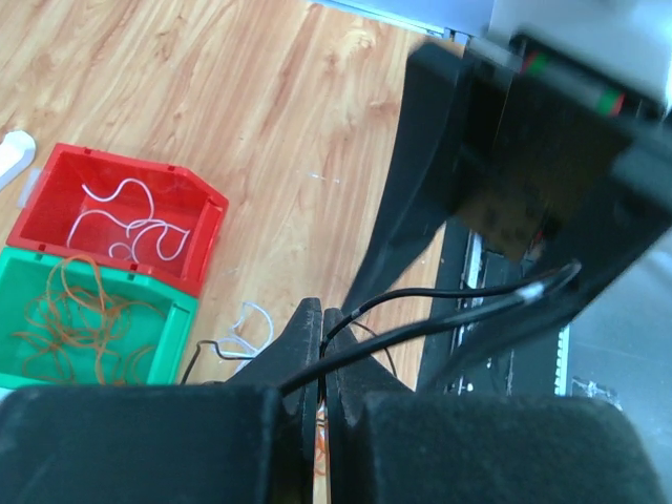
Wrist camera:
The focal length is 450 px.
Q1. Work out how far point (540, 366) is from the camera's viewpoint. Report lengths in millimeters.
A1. 518

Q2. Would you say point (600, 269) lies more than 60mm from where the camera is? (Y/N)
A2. Y

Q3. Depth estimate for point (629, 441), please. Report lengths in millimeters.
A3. 33

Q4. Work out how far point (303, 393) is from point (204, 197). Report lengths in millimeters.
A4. 450

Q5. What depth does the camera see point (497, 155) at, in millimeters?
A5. 168

